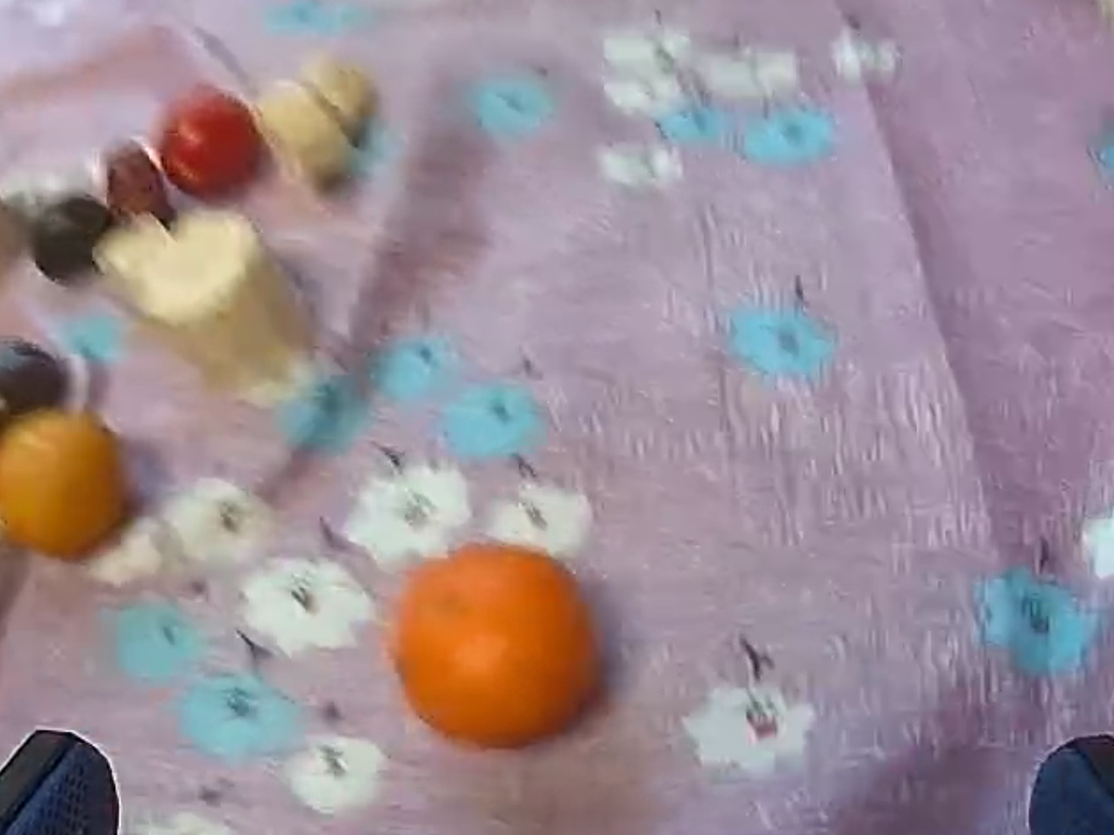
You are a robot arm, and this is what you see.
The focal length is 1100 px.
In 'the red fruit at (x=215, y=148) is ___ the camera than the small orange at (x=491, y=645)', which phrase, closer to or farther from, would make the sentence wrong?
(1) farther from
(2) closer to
2
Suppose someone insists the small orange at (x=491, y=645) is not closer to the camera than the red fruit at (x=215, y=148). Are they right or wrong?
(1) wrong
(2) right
1
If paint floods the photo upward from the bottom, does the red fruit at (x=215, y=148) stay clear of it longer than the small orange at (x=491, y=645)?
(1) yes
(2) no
1
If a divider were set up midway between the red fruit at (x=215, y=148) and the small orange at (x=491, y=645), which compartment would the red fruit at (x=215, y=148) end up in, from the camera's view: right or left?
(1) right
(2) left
2
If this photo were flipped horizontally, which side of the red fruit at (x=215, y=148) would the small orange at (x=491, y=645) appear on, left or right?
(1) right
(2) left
2
